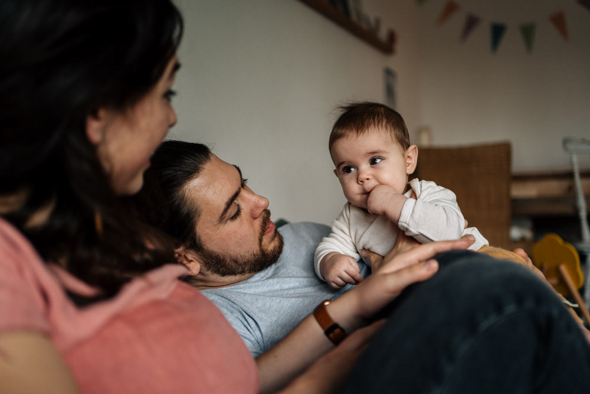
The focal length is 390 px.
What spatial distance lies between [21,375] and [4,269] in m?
0.12

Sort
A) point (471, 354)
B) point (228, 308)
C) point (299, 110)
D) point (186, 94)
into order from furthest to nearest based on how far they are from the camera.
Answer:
point (299, 110)
point (186, 94)
point (228, 308)
point (471, 354)

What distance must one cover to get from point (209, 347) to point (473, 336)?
1.27 ft

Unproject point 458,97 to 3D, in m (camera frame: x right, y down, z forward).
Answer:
(1.82, -1.10, 4.36)

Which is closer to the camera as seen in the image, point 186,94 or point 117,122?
point 117,122

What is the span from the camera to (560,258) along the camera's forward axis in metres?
1.69

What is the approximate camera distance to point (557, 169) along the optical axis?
286cm

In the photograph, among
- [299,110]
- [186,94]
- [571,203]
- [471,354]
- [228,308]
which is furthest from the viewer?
[571,203]

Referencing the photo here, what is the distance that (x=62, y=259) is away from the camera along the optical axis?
55cm

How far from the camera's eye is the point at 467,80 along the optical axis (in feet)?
14.1

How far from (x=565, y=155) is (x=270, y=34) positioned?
3.59 m

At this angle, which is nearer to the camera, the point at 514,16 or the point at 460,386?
the point at 460,386

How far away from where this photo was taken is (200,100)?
144 centimetres

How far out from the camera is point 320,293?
109 cm

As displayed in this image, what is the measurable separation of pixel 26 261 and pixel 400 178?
0.86m

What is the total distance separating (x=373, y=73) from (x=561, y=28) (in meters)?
2.30

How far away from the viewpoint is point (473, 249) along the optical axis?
1025 millimetres

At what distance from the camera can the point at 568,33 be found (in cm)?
387

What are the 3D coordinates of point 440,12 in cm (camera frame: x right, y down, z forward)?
(158, -200, 427)

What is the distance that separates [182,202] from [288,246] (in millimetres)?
385

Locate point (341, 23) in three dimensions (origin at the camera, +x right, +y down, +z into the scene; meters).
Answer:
(0.29, -1.08, 2.47)

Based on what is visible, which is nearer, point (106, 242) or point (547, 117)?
point (106, 242)

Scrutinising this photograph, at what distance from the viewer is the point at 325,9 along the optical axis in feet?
7.26
